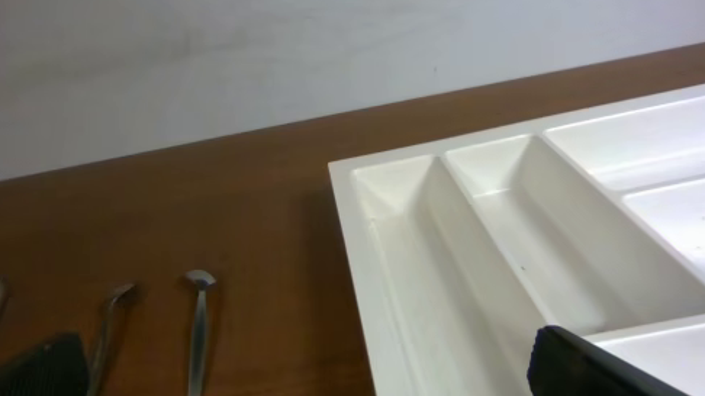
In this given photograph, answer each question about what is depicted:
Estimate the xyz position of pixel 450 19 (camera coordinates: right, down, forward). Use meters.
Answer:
(0.117, -0.216, 0.576)

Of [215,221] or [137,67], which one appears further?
[137,67]

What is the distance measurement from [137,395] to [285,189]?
0.792ft

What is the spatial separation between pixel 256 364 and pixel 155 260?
168 millimetres

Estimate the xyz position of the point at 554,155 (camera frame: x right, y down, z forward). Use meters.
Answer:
(0.156, -0.033, 0.380)

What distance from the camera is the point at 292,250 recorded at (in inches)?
15.69

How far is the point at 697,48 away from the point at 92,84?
76.0 centimetres

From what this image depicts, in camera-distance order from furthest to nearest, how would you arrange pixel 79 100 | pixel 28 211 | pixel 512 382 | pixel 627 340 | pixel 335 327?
pixel 79 100
pixel 28 211
pixel 335 327
pixel 512 382
pixel 627 340

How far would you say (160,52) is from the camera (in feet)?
1.815

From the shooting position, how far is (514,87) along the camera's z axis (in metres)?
0.603

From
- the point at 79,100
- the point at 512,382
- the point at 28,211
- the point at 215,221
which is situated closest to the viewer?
the point at 512,382

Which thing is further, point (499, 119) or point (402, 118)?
point (402, 118)

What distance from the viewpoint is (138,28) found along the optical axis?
53.5 centimetres

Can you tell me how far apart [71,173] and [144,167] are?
0.116 metres

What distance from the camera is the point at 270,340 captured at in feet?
1.051

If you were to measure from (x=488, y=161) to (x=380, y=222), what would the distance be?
0.105 m

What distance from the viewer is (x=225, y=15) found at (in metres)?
0.540

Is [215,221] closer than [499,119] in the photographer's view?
Yes

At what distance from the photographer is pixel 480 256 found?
33.1cm

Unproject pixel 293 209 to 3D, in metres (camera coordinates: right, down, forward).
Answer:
(-0.057, 0.011, 0.449)

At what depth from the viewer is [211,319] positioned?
0.343 meters

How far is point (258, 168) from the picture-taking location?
528mm

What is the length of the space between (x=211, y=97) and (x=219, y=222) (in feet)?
0.703
